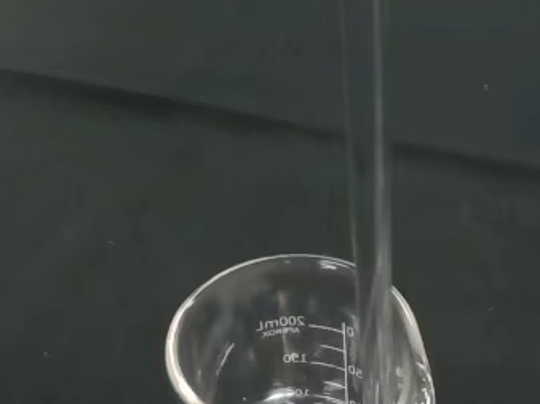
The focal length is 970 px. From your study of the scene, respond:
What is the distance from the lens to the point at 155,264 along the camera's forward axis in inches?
16.82

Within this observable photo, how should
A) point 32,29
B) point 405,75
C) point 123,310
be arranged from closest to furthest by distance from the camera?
1. point 123,310
2. point 405,75
3. point 32,29

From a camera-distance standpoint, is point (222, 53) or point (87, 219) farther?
point (222, 53)

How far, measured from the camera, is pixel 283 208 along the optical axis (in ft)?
1.481

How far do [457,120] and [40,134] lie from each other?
0.214 metres

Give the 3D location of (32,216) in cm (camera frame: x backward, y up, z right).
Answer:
(-45.8, -0.7, -11.3)

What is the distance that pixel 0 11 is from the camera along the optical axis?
620 mm

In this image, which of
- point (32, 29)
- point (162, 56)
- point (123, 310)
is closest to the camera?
point (123, 310)

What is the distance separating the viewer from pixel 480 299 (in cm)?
39.9

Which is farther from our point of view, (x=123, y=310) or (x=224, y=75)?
(x=224, y=75)

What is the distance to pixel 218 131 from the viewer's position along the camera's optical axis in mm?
502

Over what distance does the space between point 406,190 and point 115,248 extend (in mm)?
136

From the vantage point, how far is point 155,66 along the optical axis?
0.556 metres

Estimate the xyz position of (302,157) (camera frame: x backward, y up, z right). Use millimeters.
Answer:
(-481, 22, 16)

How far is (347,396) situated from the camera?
0.299 metres

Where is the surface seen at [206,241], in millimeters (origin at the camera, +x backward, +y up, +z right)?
(-436, -18, -28)

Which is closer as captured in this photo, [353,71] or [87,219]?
[87,219]

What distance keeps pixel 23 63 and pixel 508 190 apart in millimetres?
288

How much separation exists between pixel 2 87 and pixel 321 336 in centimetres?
32.6

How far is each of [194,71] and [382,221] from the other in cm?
17.1

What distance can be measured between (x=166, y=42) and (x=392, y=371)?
0.350 meters

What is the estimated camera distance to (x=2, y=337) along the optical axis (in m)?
0.398

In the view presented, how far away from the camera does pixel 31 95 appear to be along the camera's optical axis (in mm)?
542
